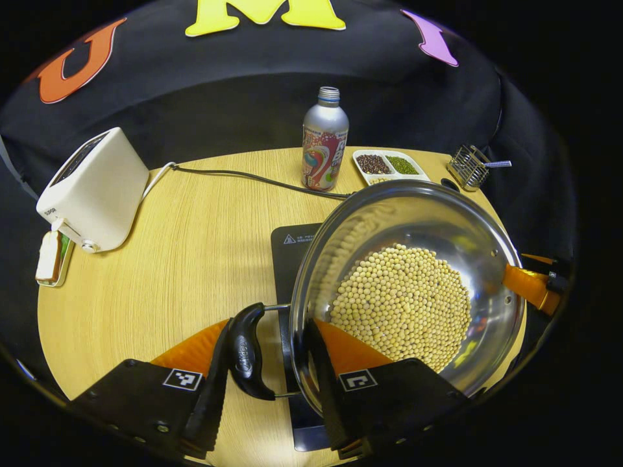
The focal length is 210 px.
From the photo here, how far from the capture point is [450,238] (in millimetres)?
210

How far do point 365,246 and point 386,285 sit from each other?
0.050 m

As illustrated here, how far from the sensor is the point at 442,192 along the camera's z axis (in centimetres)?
17.8

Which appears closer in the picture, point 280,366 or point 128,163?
point 280,366

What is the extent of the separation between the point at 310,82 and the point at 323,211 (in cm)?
33.0

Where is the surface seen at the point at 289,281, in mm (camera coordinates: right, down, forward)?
(-25, 62, 230)

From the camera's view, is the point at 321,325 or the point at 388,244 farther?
the point at 388,244

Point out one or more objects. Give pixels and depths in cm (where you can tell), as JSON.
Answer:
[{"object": "steel pot", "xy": [487, 259]}, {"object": "white toaster", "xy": [91, 188]}, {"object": "black induction cooktop", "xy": [296, 250], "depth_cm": 25.2}, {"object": "metal bottle", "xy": [323, 143], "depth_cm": 24.1}]

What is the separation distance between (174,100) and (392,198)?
0.466 meters

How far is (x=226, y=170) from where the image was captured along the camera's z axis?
338mm

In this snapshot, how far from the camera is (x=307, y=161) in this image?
27.6 centimetres

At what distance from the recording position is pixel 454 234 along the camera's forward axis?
8.13 inches

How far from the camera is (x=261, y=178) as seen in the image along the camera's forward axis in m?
0.332

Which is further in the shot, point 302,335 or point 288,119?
point 288,119

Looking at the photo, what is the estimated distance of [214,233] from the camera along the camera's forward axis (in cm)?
26.8

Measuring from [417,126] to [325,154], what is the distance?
0.438 meters

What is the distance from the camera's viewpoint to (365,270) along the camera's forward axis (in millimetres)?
199

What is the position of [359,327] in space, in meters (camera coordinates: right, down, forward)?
(0.047, 0.097, 0.169)
